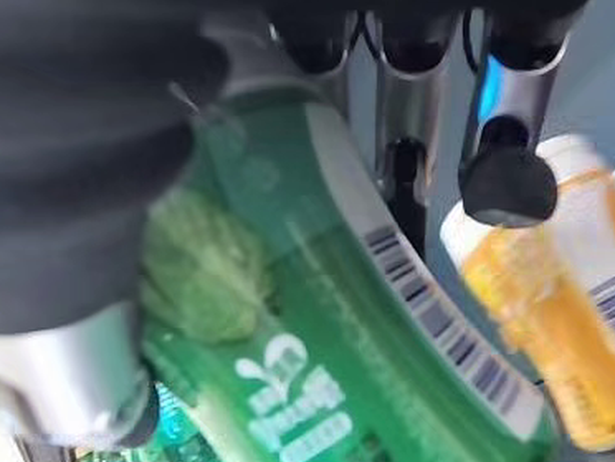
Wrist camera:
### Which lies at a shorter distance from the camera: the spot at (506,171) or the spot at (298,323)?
spot at (298,323)

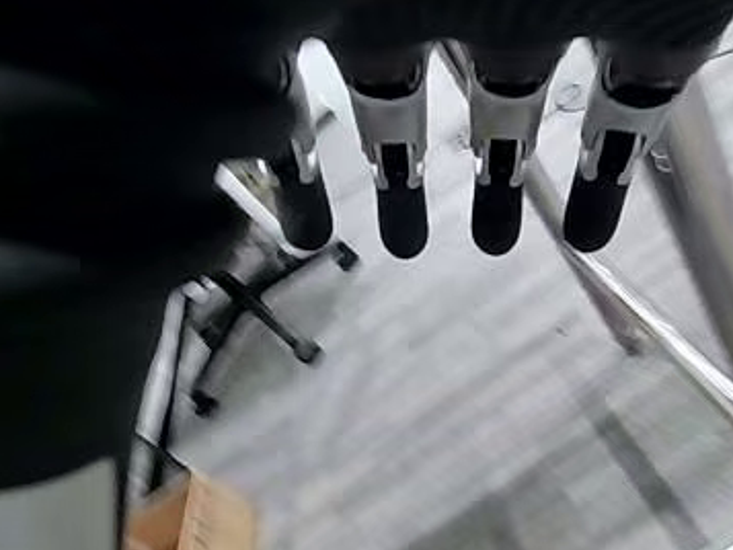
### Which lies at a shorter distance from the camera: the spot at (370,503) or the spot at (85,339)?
spot at (85,339)

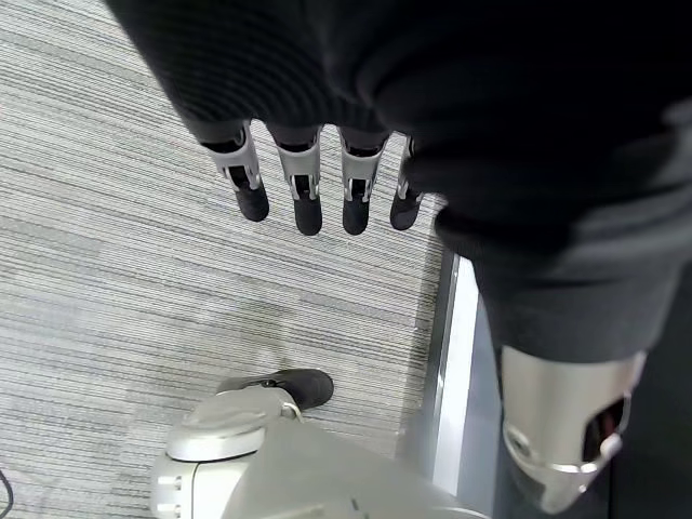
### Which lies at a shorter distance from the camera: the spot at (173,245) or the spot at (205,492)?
spot at (205,492)

